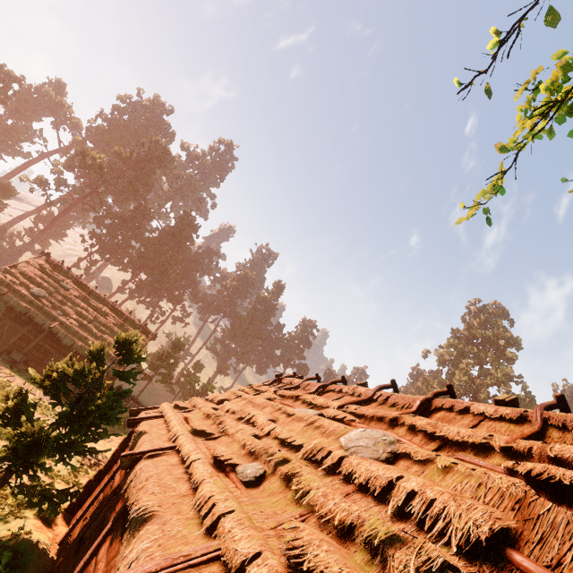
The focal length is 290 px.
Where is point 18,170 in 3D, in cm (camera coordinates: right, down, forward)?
(-5387, -2329, 5756)

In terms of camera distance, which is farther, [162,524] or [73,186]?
[73,186]

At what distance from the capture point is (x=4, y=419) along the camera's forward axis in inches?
290

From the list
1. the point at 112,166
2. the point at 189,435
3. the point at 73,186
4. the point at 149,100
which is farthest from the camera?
the point at 149,100

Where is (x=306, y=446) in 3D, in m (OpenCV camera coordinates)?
(0.35, 2.81, 5.04)

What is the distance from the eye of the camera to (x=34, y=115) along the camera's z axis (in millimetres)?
67688

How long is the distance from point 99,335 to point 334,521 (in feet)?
90.7

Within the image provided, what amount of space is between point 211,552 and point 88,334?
26719 mm

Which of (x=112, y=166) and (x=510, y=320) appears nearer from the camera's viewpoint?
(x=112, y=166)

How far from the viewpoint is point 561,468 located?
3139 millimetres

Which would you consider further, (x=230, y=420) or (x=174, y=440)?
(x=230, y=420)

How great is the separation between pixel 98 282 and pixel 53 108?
41.7 metres

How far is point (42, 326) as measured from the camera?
2233cm

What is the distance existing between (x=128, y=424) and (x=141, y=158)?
55.0m

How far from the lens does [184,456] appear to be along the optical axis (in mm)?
5512

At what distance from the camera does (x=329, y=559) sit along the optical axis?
2354 millimetres

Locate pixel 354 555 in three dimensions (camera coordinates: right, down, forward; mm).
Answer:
(635, 2494, 2656)

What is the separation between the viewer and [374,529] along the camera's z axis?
9.13 feet

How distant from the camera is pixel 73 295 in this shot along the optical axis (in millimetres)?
25969

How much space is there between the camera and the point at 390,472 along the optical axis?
12.1 feet

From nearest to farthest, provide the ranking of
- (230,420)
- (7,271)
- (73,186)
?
1. (230,420)
2. (7,271)
3. (73,186)

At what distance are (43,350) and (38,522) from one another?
18.0 meters

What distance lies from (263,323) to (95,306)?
141 ft
